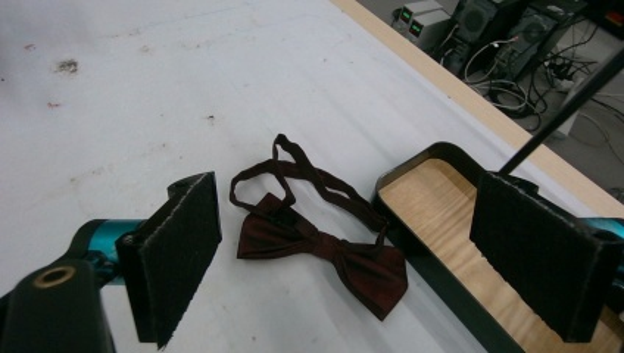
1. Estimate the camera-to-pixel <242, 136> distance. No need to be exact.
about 0.29 m
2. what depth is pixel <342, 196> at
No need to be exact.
about 0.24 m
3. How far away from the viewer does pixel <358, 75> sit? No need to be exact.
about 0.36 m
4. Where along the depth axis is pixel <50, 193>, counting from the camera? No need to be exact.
about 0.23 m
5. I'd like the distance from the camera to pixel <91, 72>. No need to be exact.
about 0.31 m
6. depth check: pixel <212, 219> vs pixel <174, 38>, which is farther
pixel <174, 38>
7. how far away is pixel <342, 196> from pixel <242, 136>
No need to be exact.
about 0.11 m
